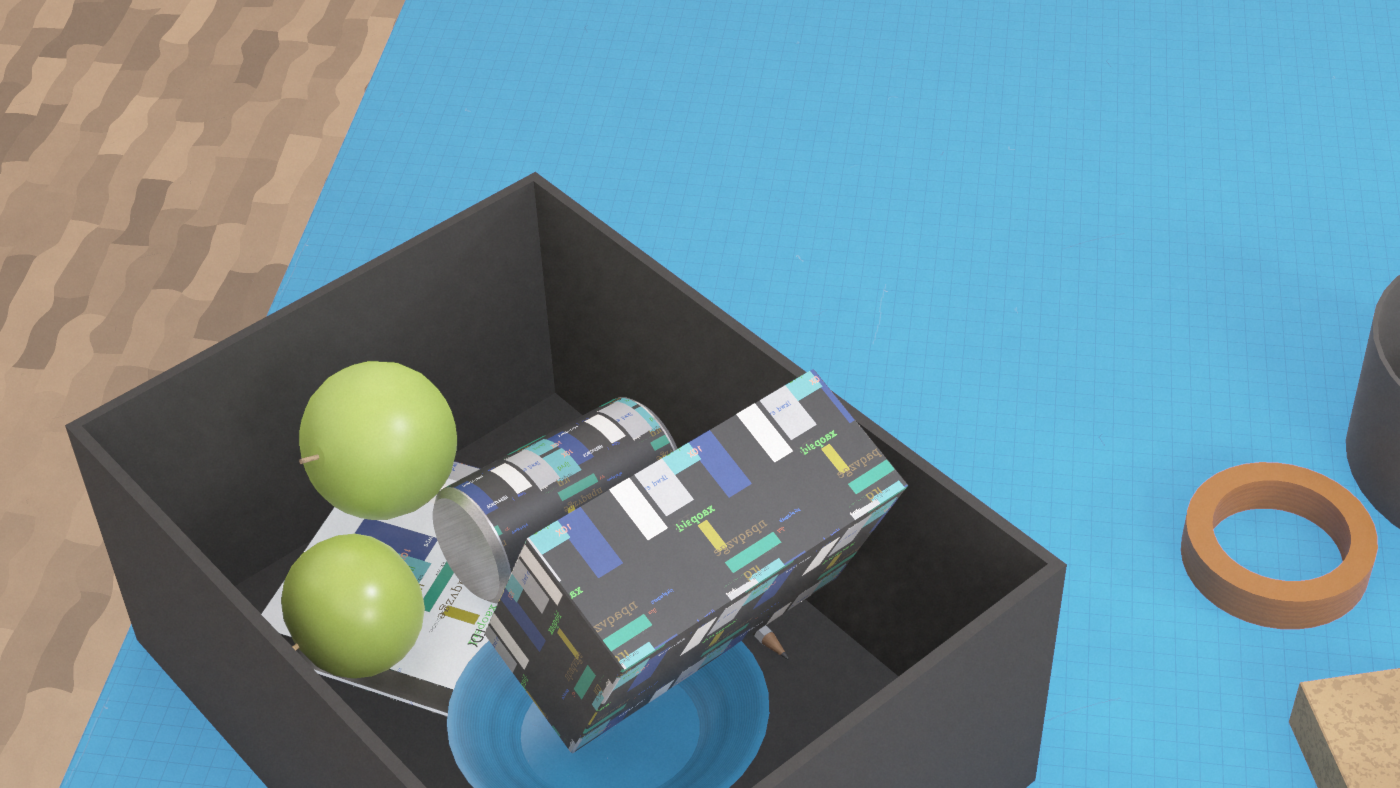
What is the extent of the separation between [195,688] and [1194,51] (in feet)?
2.85

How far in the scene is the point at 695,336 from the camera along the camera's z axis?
1.13m

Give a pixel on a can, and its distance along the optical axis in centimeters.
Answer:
(541, 489), 106.9 centimeters

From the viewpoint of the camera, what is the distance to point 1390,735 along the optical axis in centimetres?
106.4

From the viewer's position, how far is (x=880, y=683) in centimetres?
113.6

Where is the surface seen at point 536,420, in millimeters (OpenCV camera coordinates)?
(-100, 16, 1287)

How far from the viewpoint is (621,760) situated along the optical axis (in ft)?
3.29

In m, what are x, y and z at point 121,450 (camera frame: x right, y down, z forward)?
(-0.298, 0.029, 1.083)

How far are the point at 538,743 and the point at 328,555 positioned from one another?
139mm

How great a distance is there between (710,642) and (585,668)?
7.8cm

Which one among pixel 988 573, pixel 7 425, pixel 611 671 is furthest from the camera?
pixel 7 425

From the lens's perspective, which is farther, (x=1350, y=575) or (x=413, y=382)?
(x=1350, y=575)

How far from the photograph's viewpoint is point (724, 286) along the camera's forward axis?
1.38m

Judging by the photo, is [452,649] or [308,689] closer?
[308,689]

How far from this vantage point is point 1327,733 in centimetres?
106.6

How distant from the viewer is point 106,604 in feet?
6.94

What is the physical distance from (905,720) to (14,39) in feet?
7.33

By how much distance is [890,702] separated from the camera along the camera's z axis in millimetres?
923
